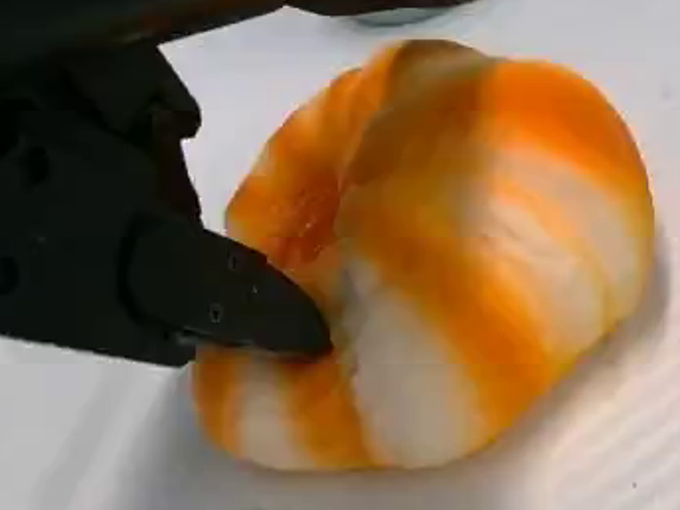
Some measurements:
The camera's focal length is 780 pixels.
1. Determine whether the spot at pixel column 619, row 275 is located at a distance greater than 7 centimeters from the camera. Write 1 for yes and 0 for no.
1
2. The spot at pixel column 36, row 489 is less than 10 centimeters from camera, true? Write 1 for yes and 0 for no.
0
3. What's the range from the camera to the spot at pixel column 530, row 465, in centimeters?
14.5 centimeters.
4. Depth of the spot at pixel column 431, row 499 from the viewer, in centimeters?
14.8 centimeters.
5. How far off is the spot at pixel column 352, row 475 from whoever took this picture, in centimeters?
15.7 centimeters.
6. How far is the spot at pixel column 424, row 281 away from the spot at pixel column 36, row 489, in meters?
0.111 meters.
